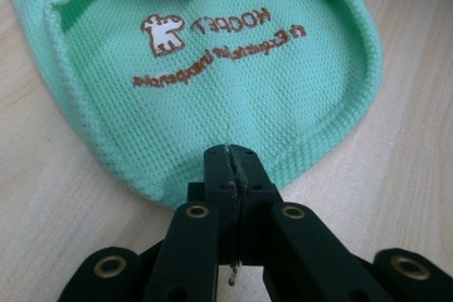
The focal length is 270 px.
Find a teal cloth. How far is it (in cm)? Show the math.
Pixel: (179, 77)
Endpoints: (58, 103), (369, 103)
Span in the image = 369 - 58 = 311 px
True span ≈ 14.1 cm
Depth = focal length · true span / span in the image = 270 · 14.1 / 311 = 12.2 cm
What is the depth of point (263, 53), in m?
0.135
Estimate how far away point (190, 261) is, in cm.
5.4
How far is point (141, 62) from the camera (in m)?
0.123
